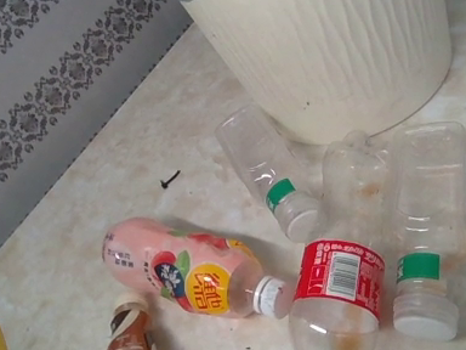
Input: If the photo is cropped starting at the upper edge, would the green-capped bottle at column 427, row 221 be removed before the pink bottle at column 178, row 276?
Output: Yes
Input: Which side of the red-capped bottle at column 336, row 312 would I tap, left or right as seen in the image, to move it farther from the pink bottle at column 178, row 276?
Output: Left
Input: With pixel x growing to the right, is the x of the pink bottle at column 178, row 276 minus the x of the red-capped bottle at column 336, row 312 positive or negative?
Output: Negative
Input: Taking leftward in the camera view as positive, is the sideways position of the green-capped bottle at column 427, row 221 minus that of the gripper negative or positive?
Output: Negative
